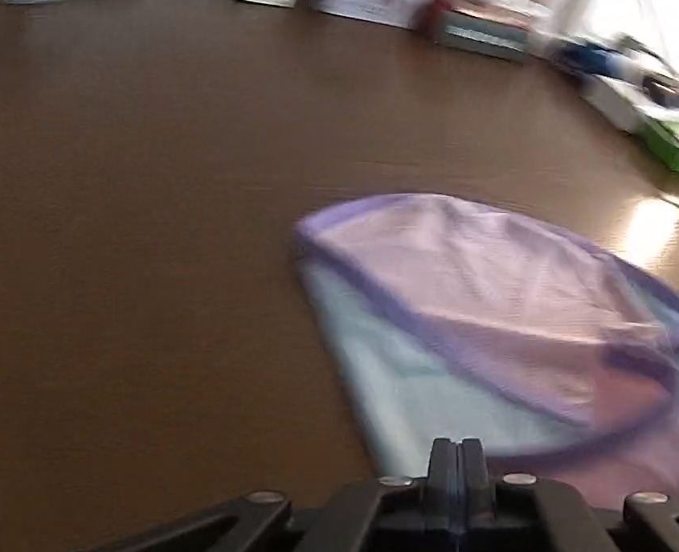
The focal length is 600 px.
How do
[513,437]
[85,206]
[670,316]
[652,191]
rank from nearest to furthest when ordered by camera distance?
[513,437] < [85,206] < [670,316] < [652,191]

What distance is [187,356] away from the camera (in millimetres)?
218

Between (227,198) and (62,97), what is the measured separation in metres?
0.142

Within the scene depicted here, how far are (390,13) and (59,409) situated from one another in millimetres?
477

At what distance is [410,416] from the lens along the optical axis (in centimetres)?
21.5

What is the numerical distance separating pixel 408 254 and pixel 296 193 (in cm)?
6.7

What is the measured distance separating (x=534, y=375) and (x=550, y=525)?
0.174 m

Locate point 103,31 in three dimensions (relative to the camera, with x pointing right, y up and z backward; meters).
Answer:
(-0.188, 0.184, -0.410)

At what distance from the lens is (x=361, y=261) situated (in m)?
0.270

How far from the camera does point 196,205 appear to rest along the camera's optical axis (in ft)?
0.926

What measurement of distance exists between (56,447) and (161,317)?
68 millimetres

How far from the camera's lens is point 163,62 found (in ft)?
1.273

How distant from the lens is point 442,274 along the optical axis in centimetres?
28.1

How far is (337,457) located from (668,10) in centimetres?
72.3

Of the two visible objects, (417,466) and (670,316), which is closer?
(417,466)

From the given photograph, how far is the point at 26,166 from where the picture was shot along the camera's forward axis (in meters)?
0.276

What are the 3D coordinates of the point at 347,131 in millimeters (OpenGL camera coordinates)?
(3, 89, -366)

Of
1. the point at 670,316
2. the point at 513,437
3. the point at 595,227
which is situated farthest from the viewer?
the point at 595,227

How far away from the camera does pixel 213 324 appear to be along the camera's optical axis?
0.760 ft

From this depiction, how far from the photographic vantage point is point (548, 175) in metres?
0.387

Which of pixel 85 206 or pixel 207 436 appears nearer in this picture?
pixel 207 436

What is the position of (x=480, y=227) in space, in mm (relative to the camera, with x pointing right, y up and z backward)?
(76, 26, -320)

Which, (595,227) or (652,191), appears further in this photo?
(652,191)
